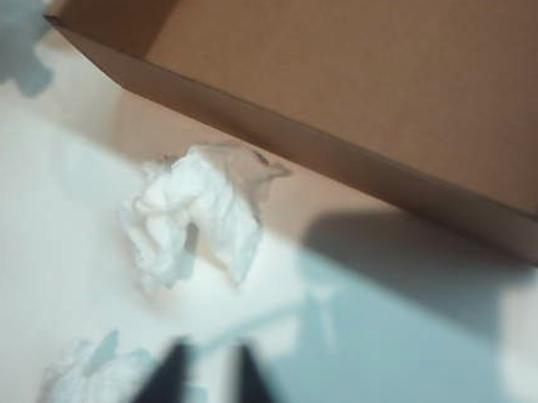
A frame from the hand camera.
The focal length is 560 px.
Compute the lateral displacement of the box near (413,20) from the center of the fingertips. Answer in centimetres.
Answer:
right: 6.9 centimetres
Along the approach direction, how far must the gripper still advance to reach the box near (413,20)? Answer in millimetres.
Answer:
~178 millimetres
